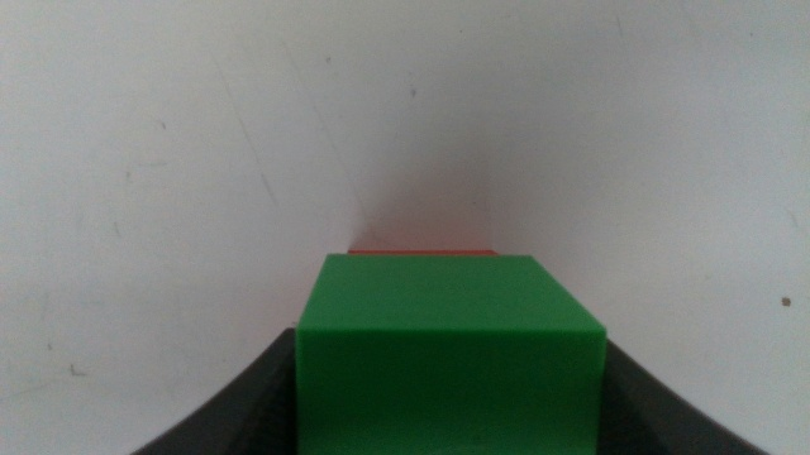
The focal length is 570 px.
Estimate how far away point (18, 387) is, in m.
0.19
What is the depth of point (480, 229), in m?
0.19
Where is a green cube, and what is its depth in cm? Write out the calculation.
Position in the image: (451, 343)
Edge pixels: (296, 354), (604, 354)
Span in pixels = 604 − 296 = 308 px
True span ≈ 5.5 cm
Depth = focal length × true span / span in pixels = 570 × 5.5 / 308 = 10.2 cm
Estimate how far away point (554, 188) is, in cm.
19.2
